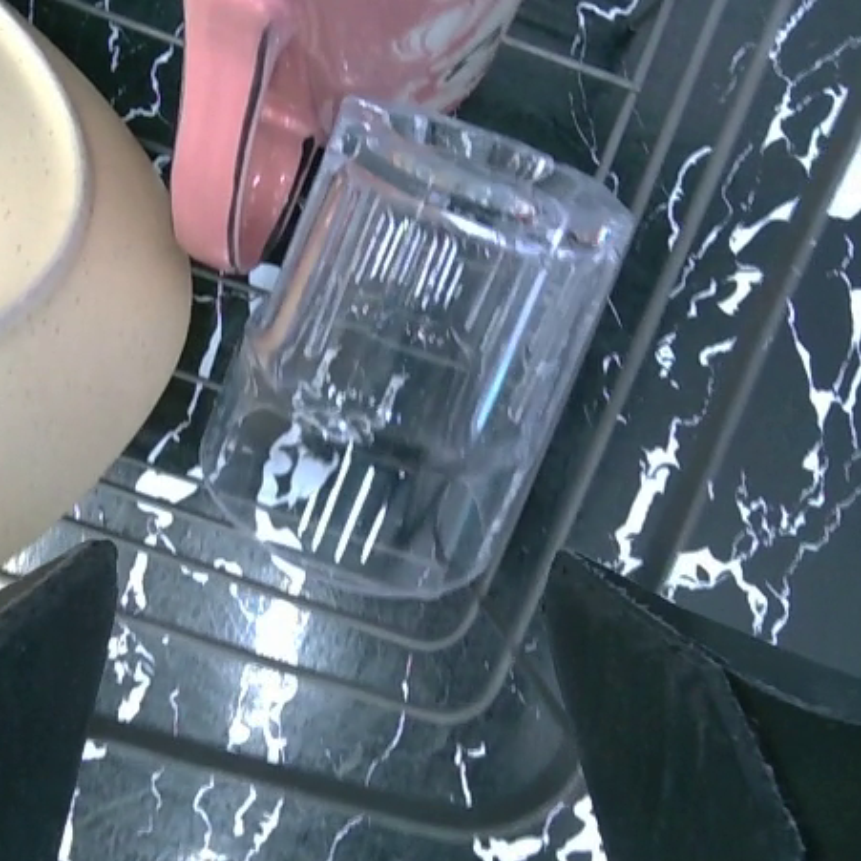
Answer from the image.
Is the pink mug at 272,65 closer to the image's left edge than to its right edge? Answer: yes
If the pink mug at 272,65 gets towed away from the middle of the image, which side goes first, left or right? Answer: left
